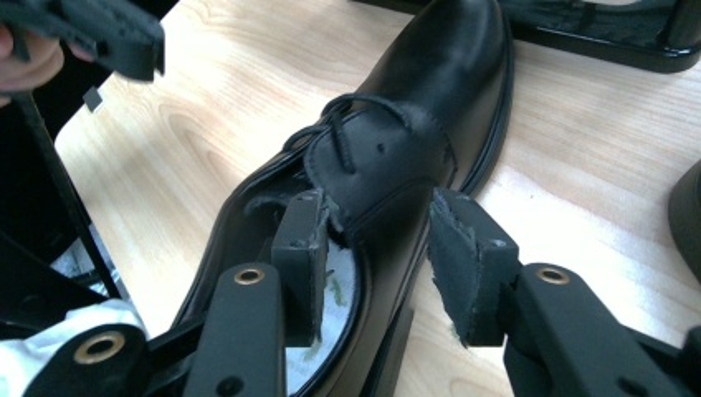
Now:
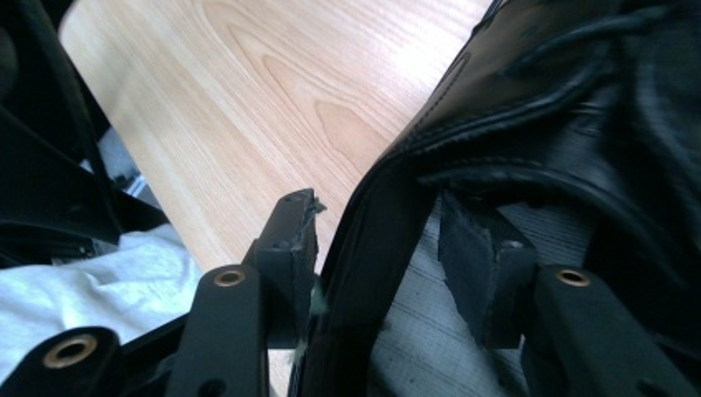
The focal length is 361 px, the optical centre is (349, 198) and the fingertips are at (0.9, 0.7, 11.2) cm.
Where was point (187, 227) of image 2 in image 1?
[136, 286]
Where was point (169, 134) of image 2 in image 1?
[131, 213]
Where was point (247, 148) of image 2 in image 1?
[190, 220]
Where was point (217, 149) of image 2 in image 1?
[167, 223]
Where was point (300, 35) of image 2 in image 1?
[234, 136]
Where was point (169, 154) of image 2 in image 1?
[129, 228]
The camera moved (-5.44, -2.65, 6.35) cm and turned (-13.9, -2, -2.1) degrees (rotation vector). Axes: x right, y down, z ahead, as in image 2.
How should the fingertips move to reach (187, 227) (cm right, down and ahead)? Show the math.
In image 1: (136, 286)
Lens distortion: small
Corrected for the turn = (136, 286) rotated by (13.9, 2, 2.1) degrees = (156, 189)
Parallax in y = 189 - 227 = -38 px
Pixels from centre = 189 - 198 = -9 px
Depth = (focal length × move down - pixels from centre × move ahead) / parallax = (361 × (-2.65) - (-9) × 6.35) / (-38) = (-956.65 - (-57.15)) / (-38) = -899.5 / (-38) = 23.7 cm
Right of the camera = (x - centre x) × depth / focal length = (187 - 349) × 23.7 / 361 = -10.6 cm
Down from the camera = (y - centre y) × depth / focal length = (227 - 198) × 23.7 / 361 = 1.9 cm
From the fingertips = (right, down, depth) - fingertips = (-10.6, 1.9, 23.7) - (0.9, 0.7, 11.2) = (-11.5, 1.2, 12.5) cm
Would closing now pinch that exact spot? no
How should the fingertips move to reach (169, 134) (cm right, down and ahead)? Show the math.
In image 1: (131, 213)
Lens distortion: small
Corrected for the turn = (131, 213) rotated by (13.9, 2, 2.1) degrees = (145, 117)
Parallax in x = 145 - 169 = -24 px
Pixels from centre = 145 - 349 = -204 px
Depth = (focal length × move right - pixels from centre × move ahead) / parallax = (361 × (-5.44) - (-204) × 6.35) / (-24) = (-1963.84 - (-1295.4)) / (-24) = -668.44 / (-24) = 27.9 cm
Right of the camera = (x - centre x) × depth / focal length = (169 - 349) × 27.9 / 361 = -13.9 cm
Down from the camera = (y - centre y) × depth / focal length = (134 - 198) × 27.9 / 361 = -4.9 cm
From the fingertips = (right, down, depth) - fingertips = (-13.9, -4.9, 27.9) - (0.9, 0.7, 11.2) = (-14.8, -5.6, 16.7) cm
Would closing now pinch that exact spot? no
